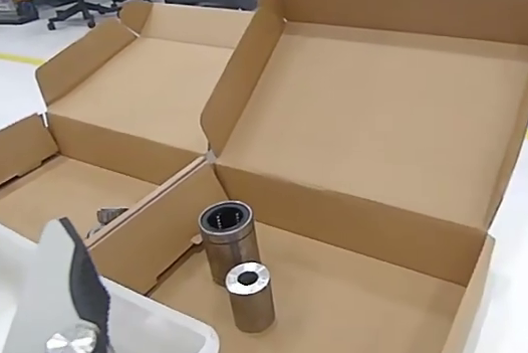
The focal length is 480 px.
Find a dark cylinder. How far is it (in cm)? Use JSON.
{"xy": [229, 222], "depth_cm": 46.8}
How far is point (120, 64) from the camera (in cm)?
73.7
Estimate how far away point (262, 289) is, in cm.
40.2
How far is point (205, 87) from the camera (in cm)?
65.6
